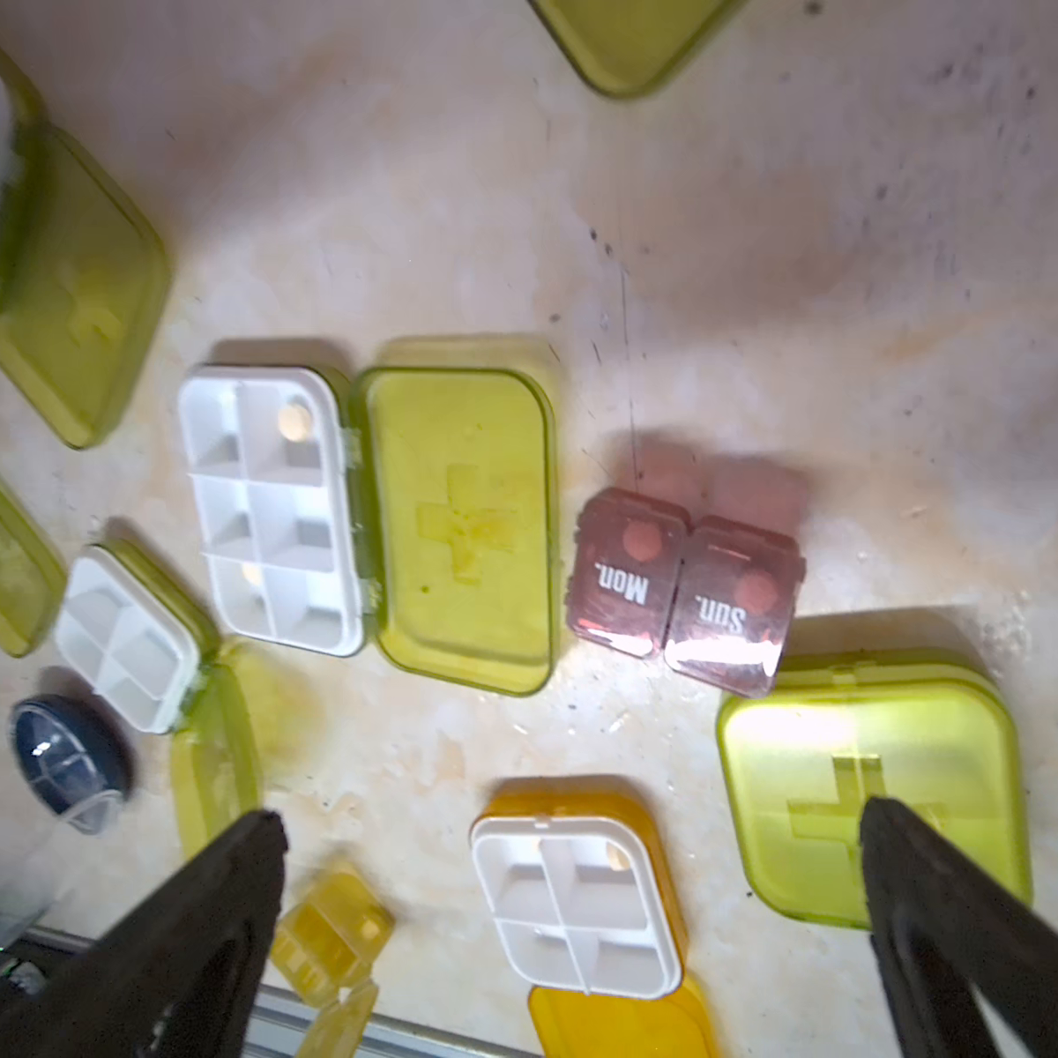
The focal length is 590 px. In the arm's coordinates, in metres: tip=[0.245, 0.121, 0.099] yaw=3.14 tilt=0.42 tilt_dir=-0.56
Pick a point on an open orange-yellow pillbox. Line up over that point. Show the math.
Open orange-yellow pillbox: at (574, 906)
Going straight down, the gripper lands at: (661, 658)
Offset right in the image ≈ -0.029 m
Offset up in the image ≈ -0.098 m
Image right, in the arm's axes = (cos(yaw), sin(yaw)) = (cos(3.14), sin(3.14)) = (-1.000, 0.002)
Image up, in the arm's axes = (-sin(yaw), cos(yaw)) = (-0.002, -1.000)
Move = offset right × image right + offset up × image up = -0.029 × (-1.000, 0.002) + (-0.098) × (-0.002, -1.000) = (0.029, 0.098) m
Target = tip + move = (0.245, 0.121) + (0.029, 0.098) = (0.274, 0.219) m
Distance to move = √(0.029² + 0.098²) = 0.102 m
Lined up to begin with (within 0.02 m)? 0.102 ≥ 0.02, so no
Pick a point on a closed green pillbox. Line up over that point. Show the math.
Closed green pillbox: at (871, 778)
Going straight down, the gripper lands at: (661, 658)
Offset right in the image ≈ 0.054 m
Offset up in the image ≈ -0.025 m
Image right, in the arm's axes = (cos(yaw), sin(yaw)) = (cos(3.14), sin(3.14)) = (-1.000, 0.002)
Image up, in the arm's axes = (-sin(yaw), cos(yaw)) = (-0.002, -1.000)
Move = offset right × image right + offset up × image up = 0.054 × (-1.000, 0.002) + (-0.025) × (-0.002, -1.000) = (-0.054, 0.025) m
Target = tip + move = (0.245, 0.121) + (-0.054, 0.025) = (0.191, 0.146) m
Distance to move = √((-0.054)² + 0.025²) = 0.060 m
Lined up to begin with (within 0.02 m)? 0.060 ≥ 0.02, so no
